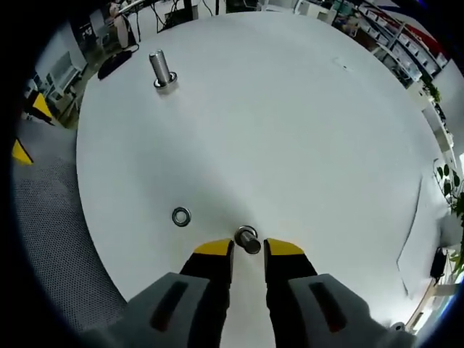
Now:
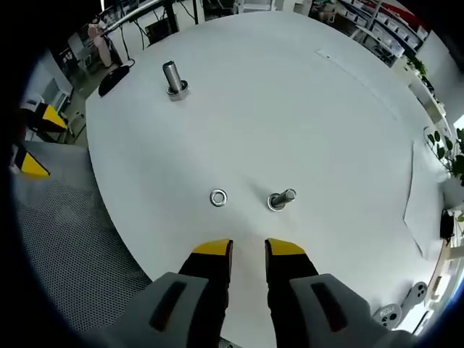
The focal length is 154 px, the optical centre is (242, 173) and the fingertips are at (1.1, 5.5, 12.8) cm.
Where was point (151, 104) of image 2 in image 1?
[138, 94]
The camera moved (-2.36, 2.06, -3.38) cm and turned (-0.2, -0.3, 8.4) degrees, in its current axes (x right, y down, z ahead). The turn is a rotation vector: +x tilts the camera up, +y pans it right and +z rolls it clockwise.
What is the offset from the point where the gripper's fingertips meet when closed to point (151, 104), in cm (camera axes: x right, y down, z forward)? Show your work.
Same point in image 1: (138, 94)
Lens distortion: too large to triangulate
Depth ≈ 21.9 cm
Right of the camera ≈ -16.3 cm
Down from the camera ≈ -12.4 cm
Offset = (right, down, depth) − fingertips = (-16.3, -12.4, 21.9) − (1.1, 5.5, 12.8) = (-17.4, -17.9, 9.1) cm
Would the fingertips close on that exact spot? no
